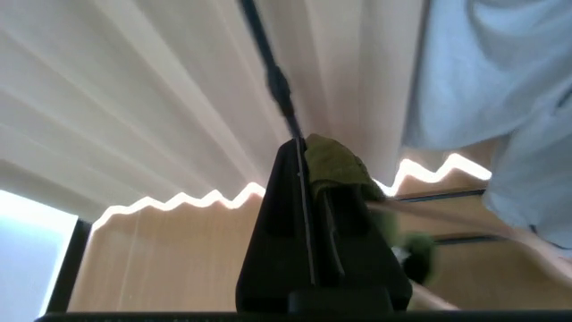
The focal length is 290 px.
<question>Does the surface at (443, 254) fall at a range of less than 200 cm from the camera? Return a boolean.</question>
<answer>True</answer>
